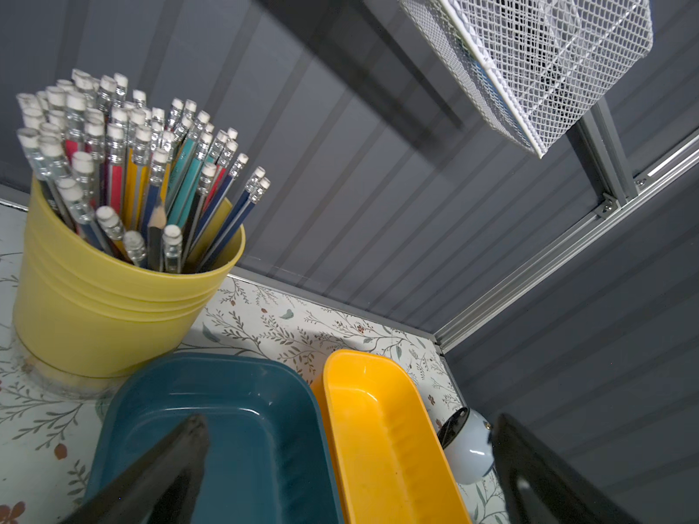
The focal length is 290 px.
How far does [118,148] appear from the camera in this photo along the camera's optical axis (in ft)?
0.513

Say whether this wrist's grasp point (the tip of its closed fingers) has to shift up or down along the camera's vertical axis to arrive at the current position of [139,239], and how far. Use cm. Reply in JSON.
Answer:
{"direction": "up", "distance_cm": 6.0}

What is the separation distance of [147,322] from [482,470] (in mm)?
405

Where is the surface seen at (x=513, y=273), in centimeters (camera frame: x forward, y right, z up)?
(65.4, 36.4, -2.3)

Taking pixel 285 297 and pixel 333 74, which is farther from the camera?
pixel 285 297

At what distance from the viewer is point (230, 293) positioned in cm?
38.4

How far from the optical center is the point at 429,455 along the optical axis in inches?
13.84

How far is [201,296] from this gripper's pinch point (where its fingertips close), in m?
0.142

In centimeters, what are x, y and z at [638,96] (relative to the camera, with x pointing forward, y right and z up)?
(42.9, 42.1, 22.6)

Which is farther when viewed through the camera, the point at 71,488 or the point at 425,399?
the point at 425,399

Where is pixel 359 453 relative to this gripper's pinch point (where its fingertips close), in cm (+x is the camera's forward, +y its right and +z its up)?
(25.8, 1.2, -16.5)

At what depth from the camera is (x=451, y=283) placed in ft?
2.058

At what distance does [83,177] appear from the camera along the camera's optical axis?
0.408 feet

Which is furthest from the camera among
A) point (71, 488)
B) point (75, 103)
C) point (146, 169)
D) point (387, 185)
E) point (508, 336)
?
point (508, 336)

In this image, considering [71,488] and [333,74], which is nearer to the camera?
[71,488]

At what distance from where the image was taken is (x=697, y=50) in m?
0.403

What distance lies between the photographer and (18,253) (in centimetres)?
26.0

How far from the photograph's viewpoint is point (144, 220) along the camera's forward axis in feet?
0.577

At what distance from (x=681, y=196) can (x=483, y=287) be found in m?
0.348

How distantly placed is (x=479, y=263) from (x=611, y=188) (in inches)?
9.59

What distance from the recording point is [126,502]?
0.203 feet

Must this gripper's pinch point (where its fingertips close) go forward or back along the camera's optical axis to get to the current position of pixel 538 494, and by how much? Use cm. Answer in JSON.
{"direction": "back", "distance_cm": 2.2}

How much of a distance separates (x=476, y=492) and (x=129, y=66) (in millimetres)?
660

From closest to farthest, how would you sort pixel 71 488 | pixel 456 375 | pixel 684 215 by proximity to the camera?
pixel 71 488, pixel 684 215, pixel 456 375

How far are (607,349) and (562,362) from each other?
0.072m

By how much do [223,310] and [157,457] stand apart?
0.306 m

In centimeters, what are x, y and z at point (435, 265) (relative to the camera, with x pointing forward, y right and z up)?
(57.3, 16.8, -0.6)
